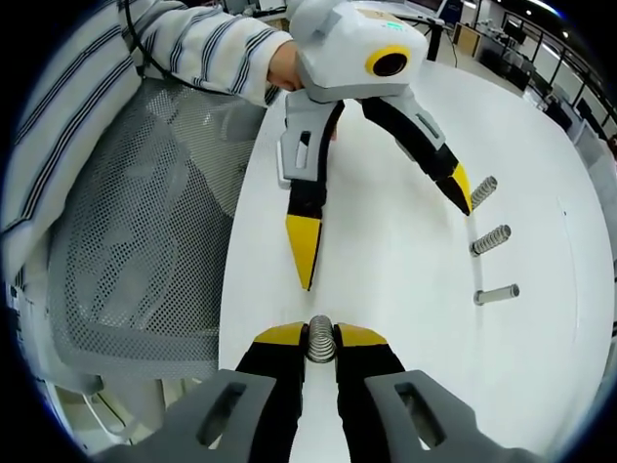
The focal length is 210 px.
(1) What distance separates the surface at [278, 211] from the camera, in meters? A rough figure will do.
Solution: 0.22 meters.
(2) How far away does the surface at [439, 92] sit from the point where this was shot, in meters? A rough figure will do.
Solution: 0.29 meters.
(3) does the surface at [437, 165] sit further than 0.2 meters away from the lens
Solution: No.
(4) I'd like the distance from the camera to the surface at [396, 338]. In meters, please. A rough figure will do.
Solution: 0.16 meters.
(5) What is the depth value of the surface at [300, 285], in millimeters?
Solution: 185 millimeters.
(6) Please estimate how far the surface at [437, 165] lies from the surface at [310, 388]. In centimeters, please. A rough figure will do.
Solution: 22 centimeters.
